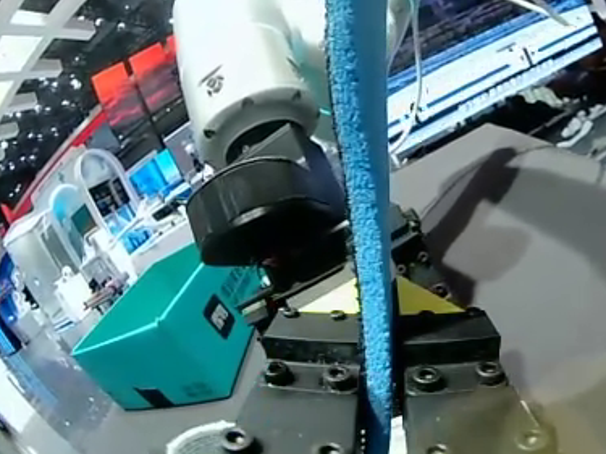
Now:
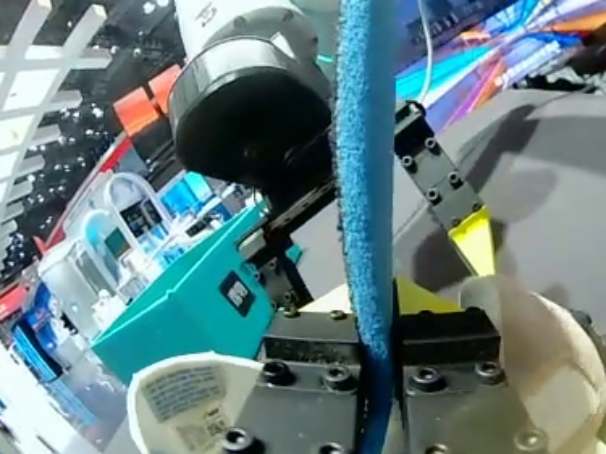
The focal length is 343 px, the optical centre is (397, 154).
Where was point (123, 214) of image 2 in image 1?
[92, 191]
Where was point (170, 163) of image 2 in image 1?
[142, 141]
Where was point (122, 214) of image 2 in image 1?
[90, 191]
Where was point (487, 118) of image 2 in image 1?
[468, 155]
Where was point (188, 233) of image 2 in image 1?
[154, 216]
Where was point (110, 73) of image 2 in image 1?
[92, 45]
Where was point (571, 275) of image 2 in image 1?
[533, 345]
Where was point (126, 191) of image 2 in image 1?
[97, 168]
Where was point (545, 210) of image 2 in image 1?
[516, 275]
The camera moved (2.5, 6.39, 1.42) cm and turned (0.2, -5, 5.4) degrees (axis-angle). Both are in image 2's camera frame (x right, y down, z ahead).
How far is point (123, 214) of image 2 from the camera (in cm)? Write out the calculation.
Same point in image 1: (92, 191)
Lens distortion: too large to triangulate
Estimated depth ≈ 407.2 cm
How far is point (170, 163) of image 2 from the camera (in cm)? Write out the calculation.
Same point in image 1: (142, 141)
Lens distortion: too large to triangulate
Estimated depth ≈ 567.6 cm
